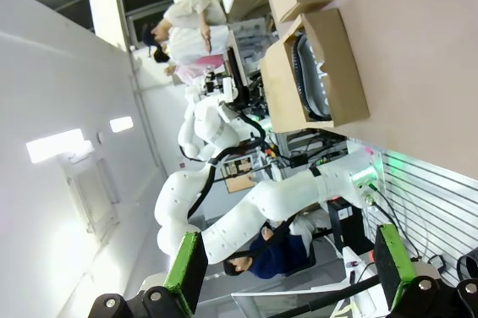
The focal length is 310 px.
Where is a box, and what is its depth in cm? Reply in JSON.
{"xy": [324, 26], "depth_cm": 57.9}
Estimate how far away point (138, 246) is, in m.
3.620
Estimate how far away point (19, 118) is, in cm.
180.5
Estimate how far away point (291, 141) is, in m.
2.897
